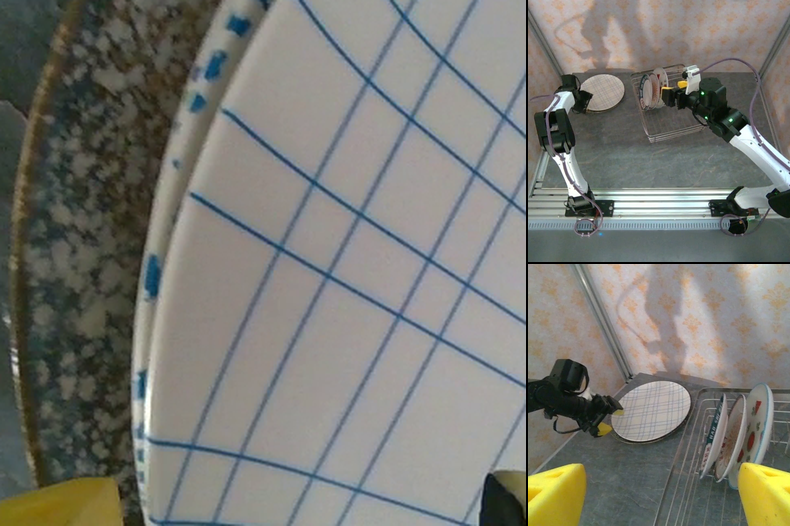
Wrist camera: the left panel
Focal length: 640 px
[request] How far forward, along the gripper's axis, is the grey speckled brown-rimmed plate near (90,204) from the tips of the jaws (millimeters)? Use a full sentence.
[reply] Depth-wise, along the approach, the grey speckled brown-rimmed plate near (90,204) lies in front of the fingers by 25 millimeters.
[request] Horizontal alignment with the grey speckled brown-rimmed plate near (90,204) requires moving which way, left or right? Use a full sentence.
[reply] To line up with the grey speckled brown-rimmed plate near (90,204), the gripper must shift left.
